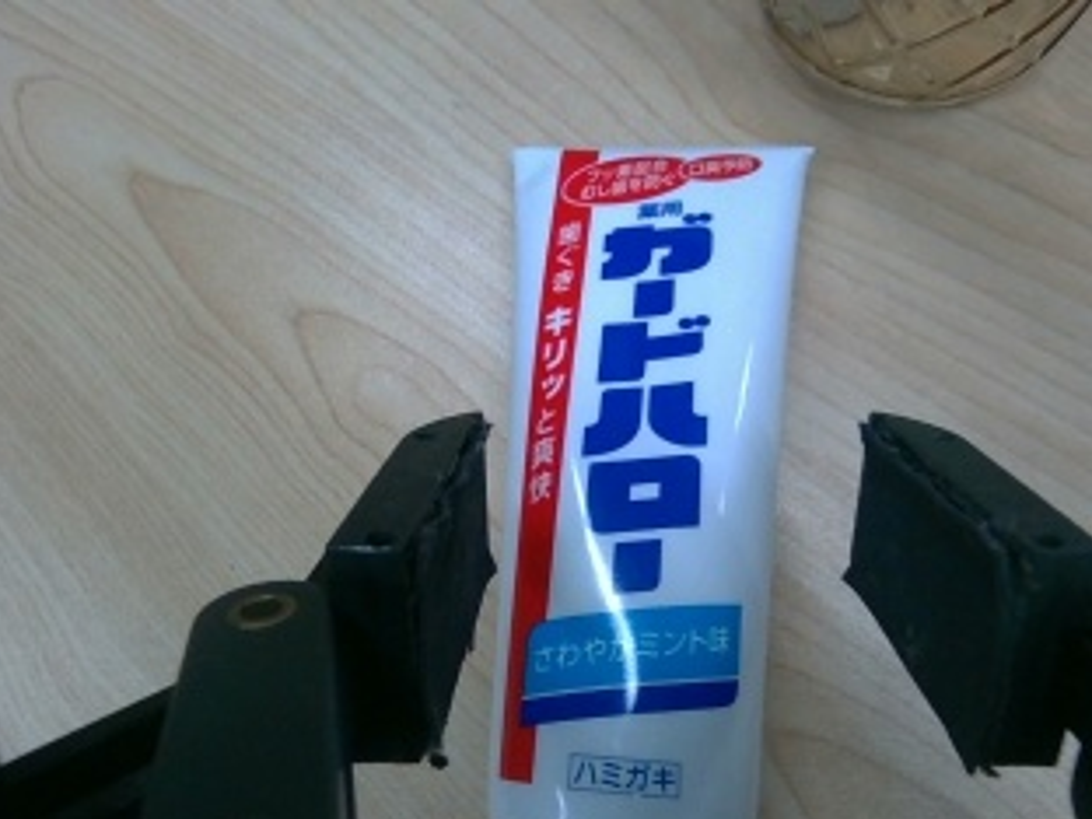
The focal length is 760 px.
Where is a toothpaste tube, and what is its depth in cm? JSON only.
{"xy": [656, 229], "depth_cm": 14.0}
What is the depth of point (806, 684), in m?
0.137
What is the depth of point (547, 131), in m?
0.170
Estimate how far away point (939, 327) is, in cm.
15.2
